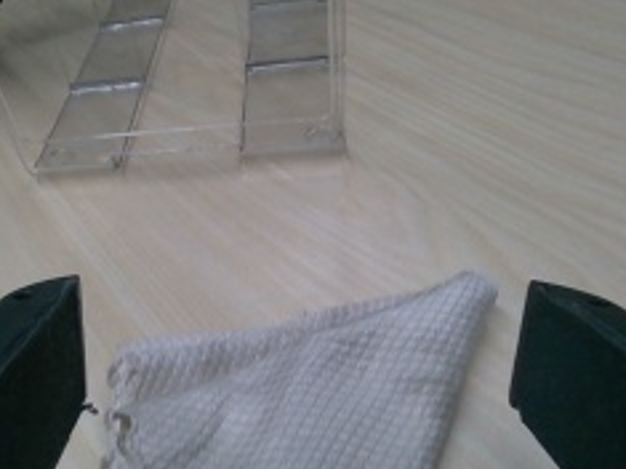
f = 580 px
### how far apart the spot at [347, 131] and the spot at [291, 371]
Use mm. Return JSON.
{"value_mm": 143}

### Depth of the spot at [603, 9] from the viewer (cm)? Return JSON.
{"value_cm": 35.0}

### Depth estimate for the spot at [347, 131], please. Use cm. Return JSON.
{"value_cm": 27.2}

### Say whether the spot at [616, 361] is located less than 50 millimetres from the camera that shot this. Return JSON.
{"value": false}

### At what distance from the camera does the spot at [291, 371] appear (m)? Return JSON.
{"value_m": 0.158}

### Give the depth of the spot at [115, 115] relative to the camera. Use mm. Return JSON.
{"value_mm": 291}

